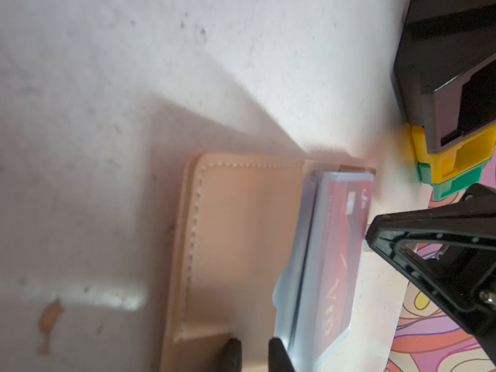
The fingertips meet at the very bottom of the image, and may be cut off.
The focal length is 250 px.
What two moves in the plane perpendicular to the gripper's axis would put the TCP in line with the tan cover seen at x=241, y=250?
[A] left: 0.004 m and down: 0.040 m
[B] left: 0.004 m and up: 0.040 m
B

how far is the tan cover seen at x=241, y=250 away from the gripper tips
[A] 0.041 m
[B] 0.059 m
A

